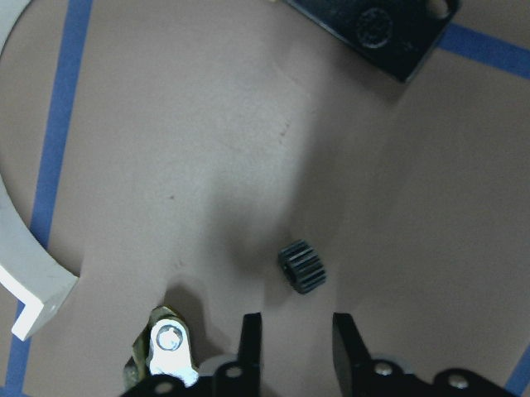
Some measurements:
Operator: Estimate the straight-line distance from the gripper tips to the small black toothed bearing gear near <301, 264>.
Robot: About 3.2 centimetres.
